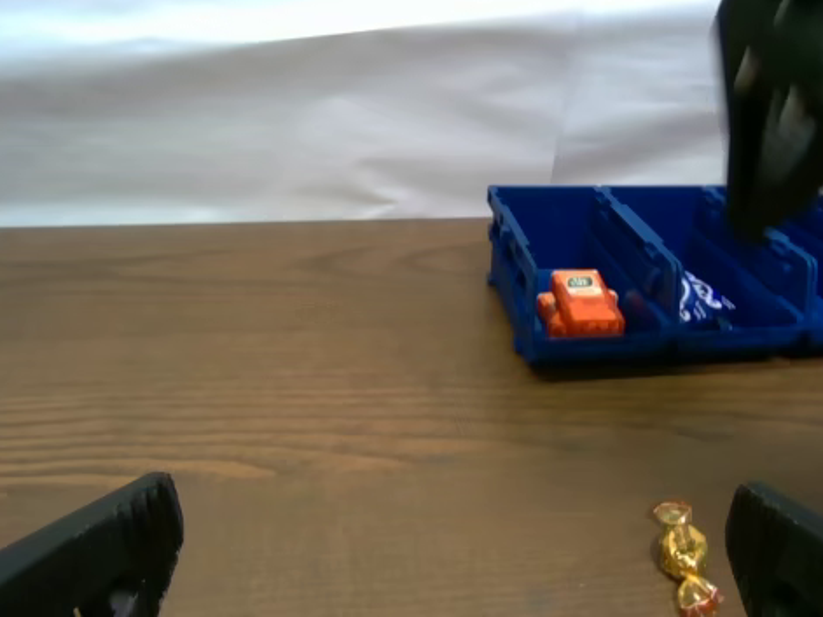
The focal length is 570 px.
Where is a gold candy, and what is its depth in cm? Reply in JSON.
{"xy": [682, 539], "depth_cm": 27.4}
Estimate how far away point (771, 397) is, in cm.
38.3
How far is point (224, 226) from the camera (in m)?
0.593
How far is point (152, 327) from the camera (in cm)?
43.4
